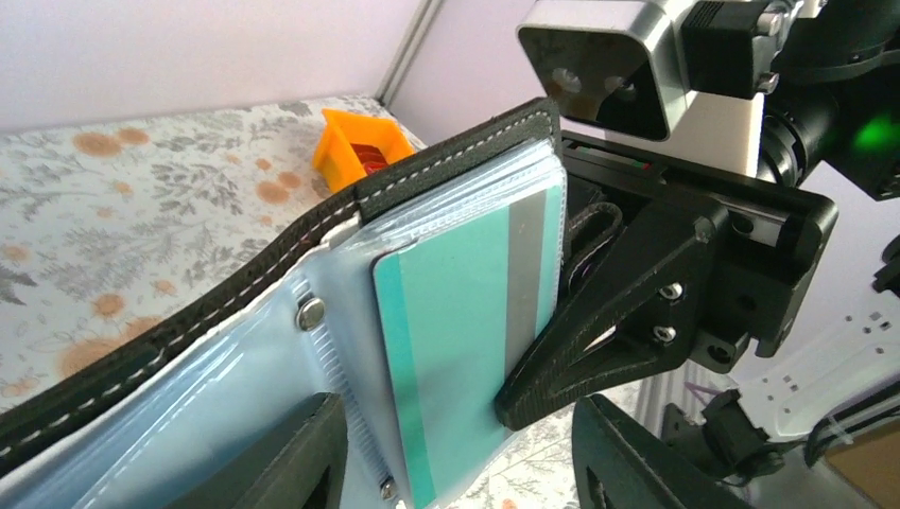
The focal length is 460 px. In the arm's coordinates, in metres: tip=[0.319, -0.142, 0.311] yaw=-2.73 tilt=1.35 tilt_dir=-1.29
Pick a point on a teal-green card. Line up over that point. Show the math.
Teal-green card: at (467, 283)
Spot straight below the gripper: (390, 487)
Error right in the image ≈ -0.005 m (measured in the arm's xy plane; from this camera angle, the point appears right of the landing spot)
Error up in the image ≈ 0.025 m
Image right, in the arm's axes = (cos(yaw), sin(yaw)) = (cos(-2.73), sin(-2.73)) = (-0.916, -0.400)
Image up, in the arm's axes = (-sin(yaw), cos(yaw)) = (0.400, -0.916)
Move = error right × image right + error up × image up = -0.005 × (-0.916, -0.400) + 0.025 × (0.400, -0.916) = (0.015, -0.021) m
Goal = tip + move = (0.319, -0.142) + (0.015, -0.021) = (0.334, -0.163) m
Distance to move = √(0.015² + (-0.021)²) = 0.026 m
Lined up already (within 0.02 m)? 0.026 ≥ 0.02, so no
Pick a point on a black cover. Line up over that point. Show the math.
Black cover: at (54, 414)
Spot straight below the gripper: (390, 487)
Error right in the image ≈ -0.064 m
Error up in the image ≈ -0.018 m (measured in the arm's xy plane; from this camera angle, the point appears above the landing spot)
Image right, in the arm's axes = (cos(yaw), sin(yaw)) = (cos(-2.73), sin(-2.73)) = (-0.916, -0.400)
Image up, in the arm's axes = (-sin(yaw), cos(yaw)) = (0.400, -0.916)
Move = error right × image right + error up × image up = -0.064 × (-0.916, -0.400) + (-0.018) × (0.400, -0.916) = (0.051, 0.042) m
Goal = tip + move = (0.319, -0.142) + (0.051, 0.042) = (0.370, -0.100) m
Distance to move = √(0.051² + 0.042²) = 0.066 m
Lined up already (within 0.02 m)? 0.066 ≥ 0.02, so no
